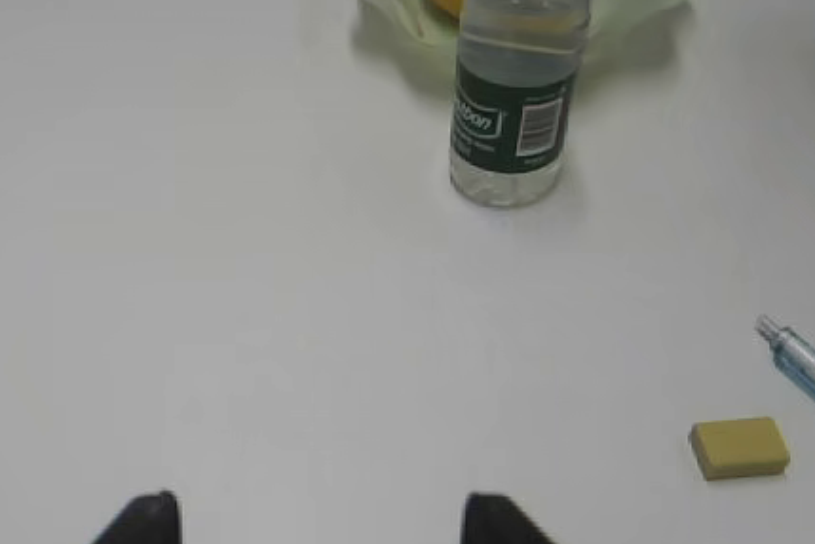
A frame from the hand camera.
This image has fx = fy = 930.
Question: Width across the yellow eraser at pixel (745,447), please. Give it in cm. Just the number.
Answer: 2

